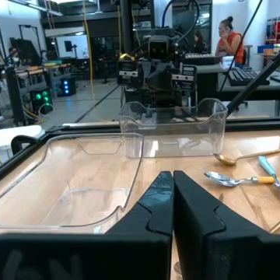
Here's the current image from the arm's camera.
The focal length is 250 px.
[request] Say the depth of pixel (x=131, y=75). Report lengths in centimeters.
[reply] 58.5 centimeters
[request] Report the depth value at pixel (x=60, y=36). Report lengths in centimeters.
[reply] 479.5 centimeters
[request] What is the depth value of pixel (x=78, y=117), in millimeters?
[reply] 3942 millimeters
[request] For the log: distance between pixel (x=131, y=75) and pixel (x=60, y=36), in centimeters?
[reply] 481.7 centimeters
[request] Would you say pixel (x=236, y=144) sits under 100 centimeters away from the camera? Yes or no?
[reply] yes
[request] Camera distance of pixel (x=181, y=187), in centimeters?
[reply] 8.7 centimeters
